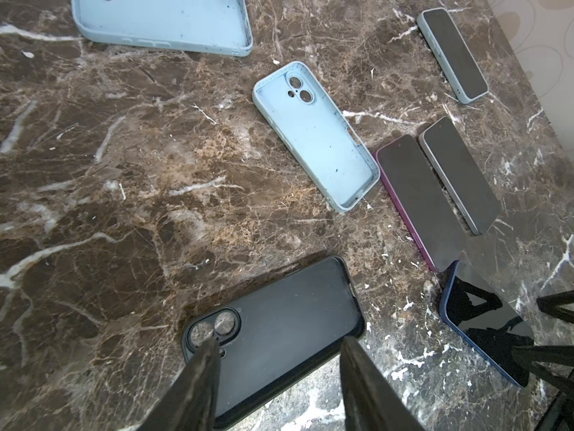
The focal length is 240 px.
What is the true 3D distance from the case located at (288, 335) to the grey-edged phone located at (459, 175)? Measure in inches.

Close to 11.4 inches.

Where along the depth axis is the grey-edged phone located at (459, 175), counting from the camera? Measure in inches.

Maybe 12.6 inches.

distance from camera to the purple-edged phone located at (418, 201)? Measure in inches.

Approximately 11.1 inches.

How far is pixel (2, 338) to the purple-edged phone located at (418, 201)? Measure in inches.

approx 14.2 inches

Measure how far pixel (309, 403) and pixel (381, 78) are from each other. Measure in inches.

Best guess: 13.9 inches.

